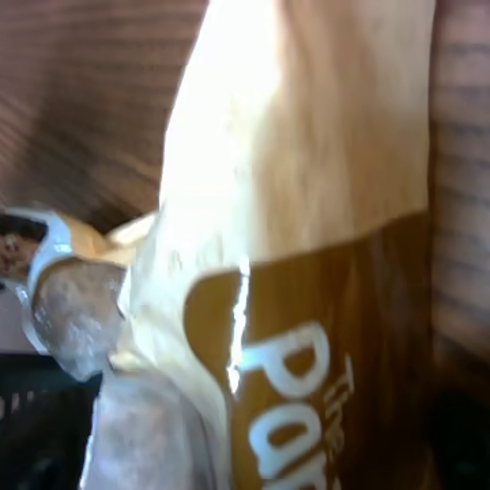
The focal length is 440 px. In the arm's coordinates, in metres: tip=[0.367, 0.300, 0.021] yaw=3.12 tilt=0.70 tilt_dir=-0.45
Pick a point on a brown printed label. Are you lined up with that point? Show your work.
Brown printed label: pixel (308, 324)
Where the gripper would land, going straight down: (262, 405)
Error right in the picture ≈ 0.019 m
Error up in the picture ≈ 0.025 m
Picture right, in the arm's axes = (cos(yaw), sin(yaw)) = (cos(3.12), sin(3.12)) = (-1.000, 0.022)
Picture up, in the arm's axes = (-sin(yaw), cos(yaw)) = (-0.022, -1.000)
Move = error right * picture right + error up * picture up = 0.019 * (-1.000, 0.022) + 0.025 * (-0.022, -1.000) = (-0.020, -0.025) m
Target = tip + move = (0.367, 0.300) + (-0.020, -0.025) = (0.347, 0.275) m
Distance to move = sqrt((-0.020)^2 + (-0.025)^2) = 0.032 m
Lined up (within 0.02 m)? 0.032 >= 0.02, so no
